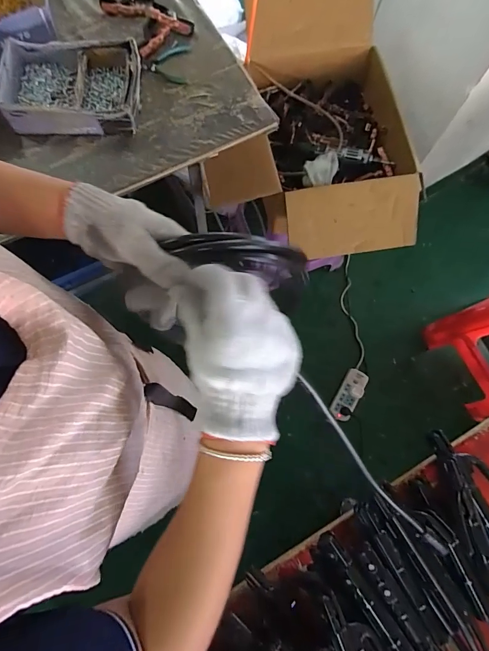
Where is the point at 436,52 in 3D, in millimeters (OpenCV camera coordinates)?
(488, -694, 934)

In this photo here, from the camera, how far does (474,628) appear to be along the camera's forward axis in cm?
49.6

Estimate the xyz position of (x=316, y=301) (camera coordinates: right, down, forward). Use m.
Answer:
(0.288, -0.094, 1.434)

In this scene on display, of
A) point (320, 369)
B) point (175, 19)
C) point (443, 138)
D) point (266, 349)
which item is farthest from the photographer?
point (320, 369)

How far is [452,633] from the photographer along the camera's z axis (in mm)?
496

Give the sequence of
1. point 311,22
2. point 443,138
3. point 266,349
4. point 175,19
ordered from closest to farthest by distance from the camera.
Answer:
point 266,349, point 175,19, point 311,22, point 443,138

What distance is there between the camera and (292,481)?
1.237m

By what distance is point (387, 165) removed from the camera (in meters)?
0.950

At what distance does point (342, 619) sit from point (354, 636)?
2.4 cm

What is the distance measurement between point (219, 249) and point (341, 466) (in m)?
1.112

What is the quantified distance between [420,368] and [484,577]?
3.135 feet

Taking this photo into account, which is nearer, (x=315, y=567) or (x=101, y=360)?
(x=101, y=360)

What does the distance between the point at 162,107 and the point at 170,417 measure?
62.4cm

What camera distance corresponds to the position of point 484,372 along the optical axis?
120.3 cm

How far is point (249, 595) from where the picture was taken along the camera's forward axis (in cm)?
50.5

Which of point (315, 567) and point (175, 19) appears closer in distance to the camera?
point (315, 567)

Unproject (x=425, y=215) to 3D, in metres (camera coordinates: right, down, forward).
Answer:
(0.750, -0.453, 1.505)

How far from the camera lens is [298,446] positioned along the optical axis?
1.276 meters

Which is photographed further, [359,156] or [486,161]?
[486,161]

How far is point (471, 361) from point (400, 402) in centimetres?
27.2

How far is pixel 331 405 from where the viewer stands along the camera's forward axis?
1.300m

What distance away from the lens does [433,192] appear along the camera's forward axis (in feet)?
4.918

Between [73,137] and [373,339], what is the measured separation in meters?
1.193
